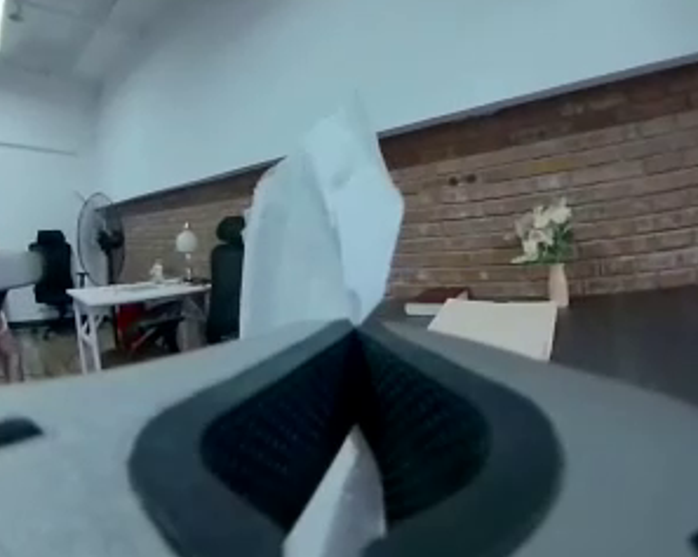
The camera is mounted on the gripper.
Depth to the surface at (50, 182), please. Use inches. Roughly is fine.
135 in
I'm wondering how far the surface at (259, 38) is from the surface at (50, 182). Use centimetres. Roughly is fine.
353 cm
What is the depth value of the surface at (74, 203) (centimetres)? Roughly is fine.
371 cm
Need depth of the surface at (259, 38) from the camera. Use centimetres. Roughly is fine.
163 cm
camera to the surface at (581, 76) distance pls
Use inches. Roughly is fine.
32 in
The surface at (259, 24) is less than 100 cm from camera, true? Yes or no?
no
